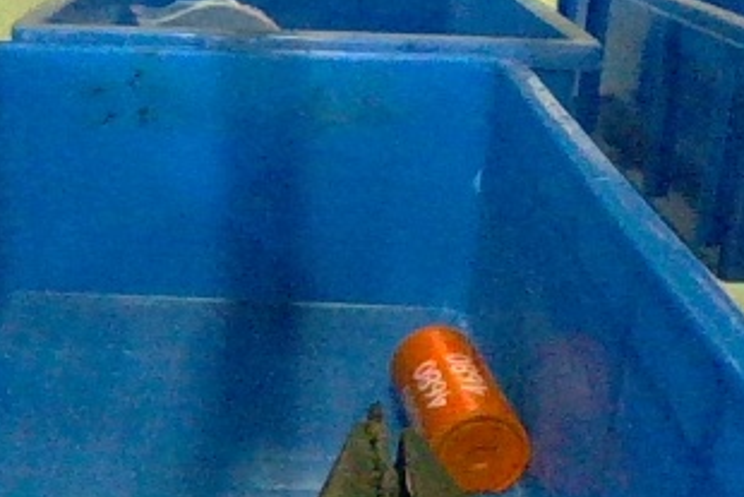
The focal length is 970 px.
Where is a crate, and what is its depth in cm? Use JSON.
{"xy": [711, 44], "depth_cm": 65.6}
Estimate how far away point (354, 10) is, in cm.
98.7
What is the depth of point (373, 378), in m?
0.52
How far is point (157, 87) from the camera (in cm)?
55.1
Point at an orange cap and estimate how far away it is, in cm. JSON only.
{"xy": [454, 399], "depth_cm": 43.0}
